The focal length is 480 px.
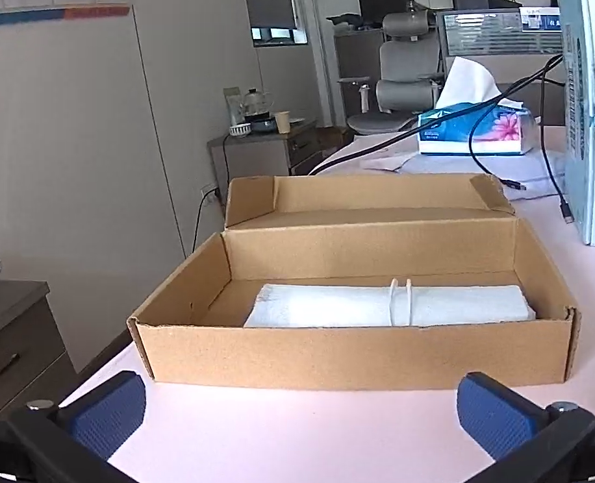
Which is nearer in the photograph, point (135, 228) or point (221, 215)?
point (135, 228)

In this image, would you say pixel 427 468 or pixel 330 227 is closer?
pixel 427 468

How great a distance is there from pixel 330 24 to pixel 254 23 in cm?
111.0

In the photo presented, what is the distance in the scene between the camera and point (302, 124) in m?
2.38

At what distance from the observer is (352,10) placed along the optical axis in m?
3.84

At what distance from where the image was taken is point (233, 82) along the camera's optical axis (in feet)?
8.78

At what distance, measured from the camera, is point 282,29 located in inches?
138.71

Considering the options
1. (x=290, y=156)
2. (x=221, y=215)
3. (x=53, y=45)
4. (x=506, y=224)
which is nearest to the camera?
(x=506, y=224)

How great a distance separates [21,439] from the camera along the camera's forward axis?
0.249 feet

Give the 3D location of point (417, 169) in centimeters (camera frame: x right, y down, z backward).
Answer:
(17.1, -10.4, -67.7)

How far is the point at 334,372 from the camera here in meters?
0.28

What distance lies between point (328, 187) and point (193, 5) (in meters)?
2.09

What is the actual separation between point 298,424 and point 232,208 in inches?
9.86

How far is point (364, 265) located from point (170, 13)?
2.08 metres

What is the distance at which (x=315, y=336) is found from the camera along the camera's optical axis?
272mm

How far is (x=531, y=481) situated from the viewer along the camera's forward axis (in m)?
0.06

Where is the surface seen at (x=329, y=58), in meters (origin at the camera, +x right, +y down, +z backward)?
(0.275, -1.579, -3.996)

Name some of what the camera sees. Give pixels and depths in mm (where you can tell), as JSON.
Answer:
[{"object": "tissue box", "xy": [446, 130], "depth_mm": 652}, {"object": "open brown cardboard box", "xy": [350, 358], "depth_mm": 273}, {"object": "white shopping bag", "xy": [389, 306]}, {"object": "black cable", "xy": [545, 162]}]
